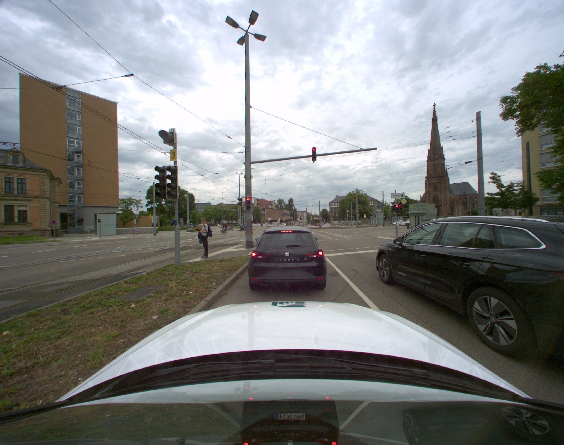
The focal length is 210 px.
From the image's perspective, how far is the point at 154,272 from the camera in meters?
6.70

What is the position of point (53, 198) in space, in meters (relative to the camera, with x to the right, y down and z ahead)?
(-42.85, -4.24, 38.96)

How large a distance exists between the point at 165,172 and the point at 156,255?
6496 millimetres

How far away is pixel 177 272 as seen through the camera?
249 inches

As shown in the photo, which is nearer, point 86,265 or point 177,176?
point 177,176

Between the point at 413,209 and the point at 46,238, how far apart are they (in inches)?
2327

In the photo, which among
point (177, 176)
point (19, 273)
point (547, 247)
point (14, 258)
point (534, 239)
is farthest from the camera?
point (14, 258)

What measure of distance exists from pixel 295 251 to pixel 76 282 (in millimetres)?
6516

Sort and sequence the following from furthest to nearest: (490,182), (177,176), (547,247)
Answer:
(490,182), (177,176), (547,247)

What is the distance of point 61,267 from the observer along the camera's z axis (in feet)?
28.4

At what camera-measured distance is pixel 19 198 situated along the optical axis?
3179 centimetres

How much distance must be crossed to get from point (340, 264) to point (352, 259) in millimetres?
1406

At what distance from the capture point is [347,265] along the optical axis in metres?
7.39

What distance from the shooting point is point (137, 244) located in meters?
19.1

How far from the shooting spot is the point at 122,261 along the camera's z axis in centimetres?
955

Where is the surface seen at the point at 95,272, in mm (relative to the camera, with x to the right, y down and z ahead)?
(-6649, 1778, 7376)

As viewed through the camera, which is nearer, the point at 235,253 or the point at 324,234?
the point at 235,253

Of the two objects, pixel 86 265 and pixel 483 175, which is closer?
pixel 86 265

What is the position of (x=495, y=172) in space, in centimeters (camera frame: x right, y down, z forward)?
(2059, -475, 2074)

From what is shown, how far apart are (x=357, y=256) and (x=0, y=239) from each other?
49199 mm

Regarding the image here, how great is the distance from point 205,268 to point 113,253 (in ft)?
33.1

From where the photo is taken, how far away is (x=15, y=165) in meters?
31.6

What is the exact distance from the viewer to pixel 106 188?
60.2 m
